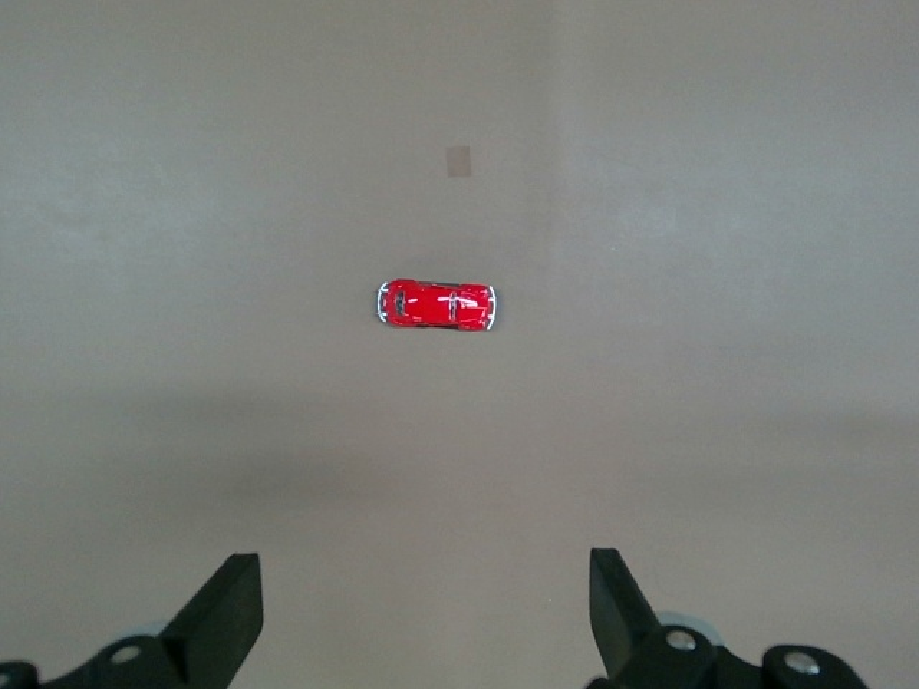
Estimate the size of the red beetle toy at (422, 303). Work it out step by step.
Physical size ≈ 11.9 cm
Edges: (376, 301), (495, 308)
Size in the image = √((495 − 376)² + (308 − 301)²) = 119 px
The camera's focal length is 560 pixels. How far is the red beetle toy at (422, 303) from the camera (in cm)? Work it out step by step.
Depth = focal length × physical size / size in the image = 560 × 11.9 / 119 = 56.0 cm
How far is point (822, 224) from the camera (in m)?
0.566
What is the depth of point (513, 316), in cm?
57.1
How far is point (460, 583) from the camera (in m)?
0.600
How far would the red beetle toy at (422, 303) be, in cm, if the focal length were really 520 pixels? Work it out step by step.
Depth = focal length × physical size / size in the image = 520 × 11.9 / 119 = 52.0 cm
